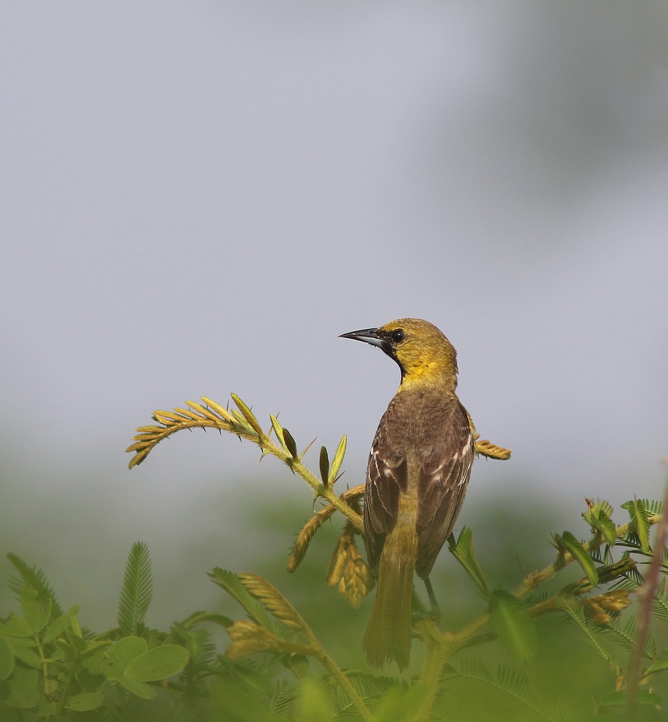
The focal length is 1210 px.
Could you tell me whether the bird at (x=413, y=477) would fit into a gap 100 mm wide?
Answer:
Yes.
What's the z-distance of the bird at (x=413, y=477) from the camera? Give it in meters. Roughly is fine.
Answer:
I'd estimate 0.57 m.
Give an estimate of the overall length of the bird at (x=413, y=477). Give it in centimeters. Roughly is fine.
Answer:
I'd say 16 cm.
